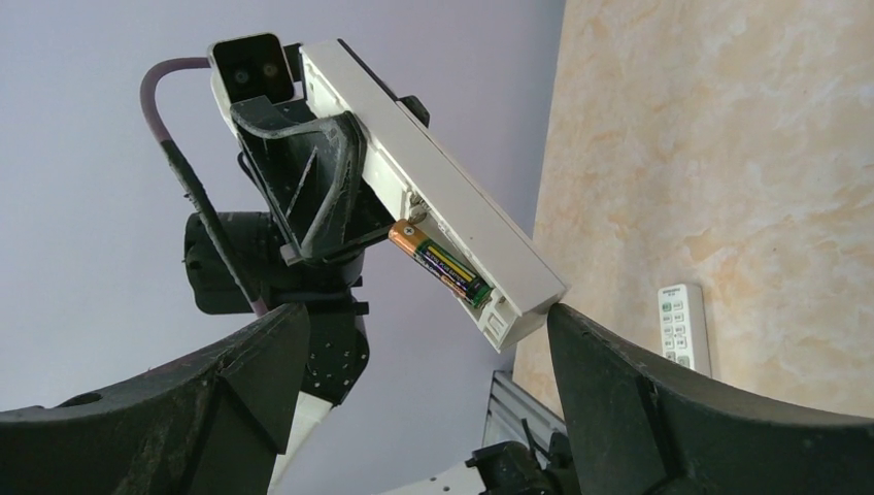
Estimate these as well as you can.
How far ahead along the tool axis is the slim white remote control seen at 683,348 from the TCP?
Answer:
Roughly 109 mm.
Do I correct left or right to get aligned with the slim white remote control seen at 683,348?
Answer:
It's right for the slim white remote control seen at 683,348.
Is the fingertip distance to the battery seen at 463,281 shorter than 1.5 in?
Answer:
yes
